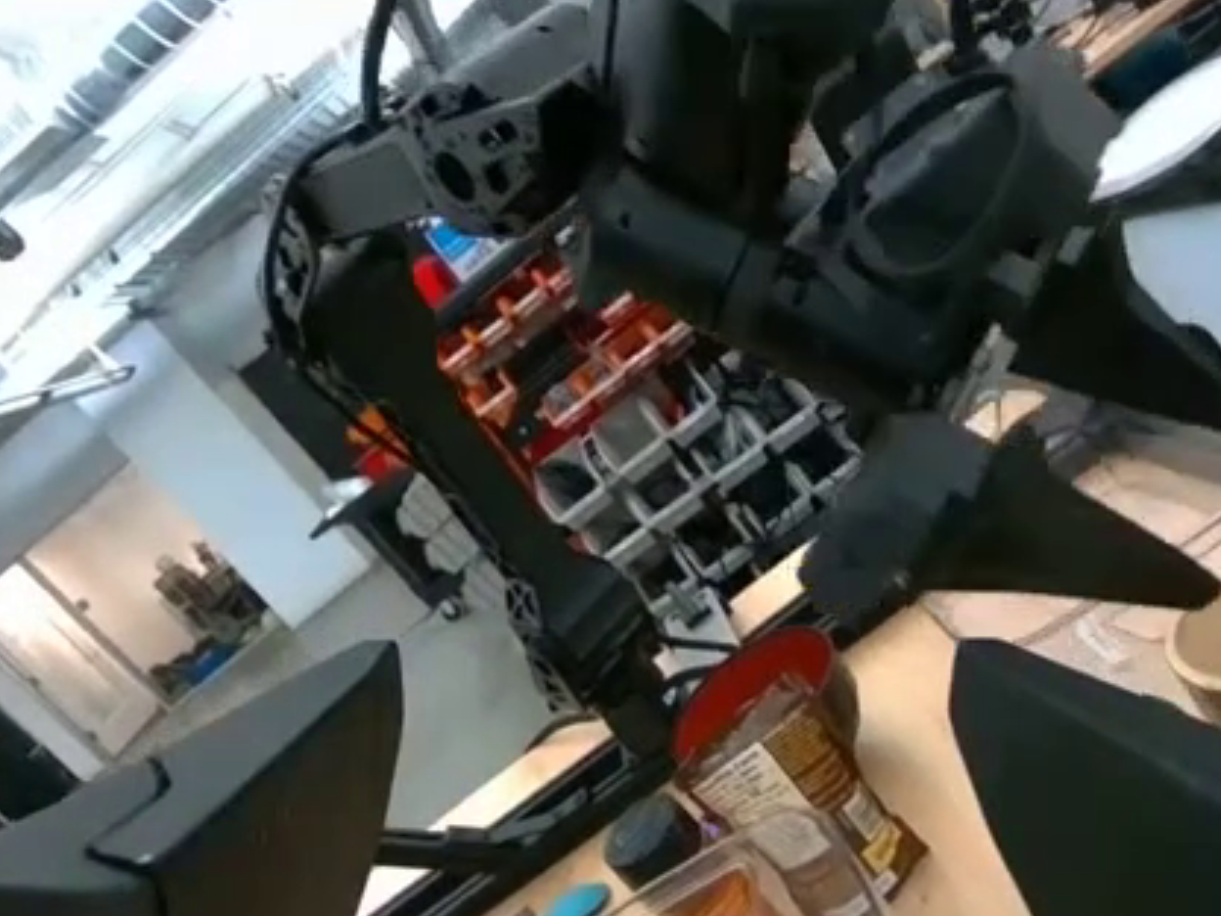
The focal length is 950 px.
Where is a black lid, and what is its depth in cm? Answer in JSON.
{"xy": [653, 841], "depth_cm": 43.4}
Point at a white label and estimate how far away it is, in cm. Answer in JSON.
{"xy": [749, 788], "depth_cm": 43.5}
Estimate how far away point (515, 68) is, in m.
0.300
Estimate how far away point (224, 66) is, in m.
4.050
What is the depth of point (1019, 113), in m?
0.224
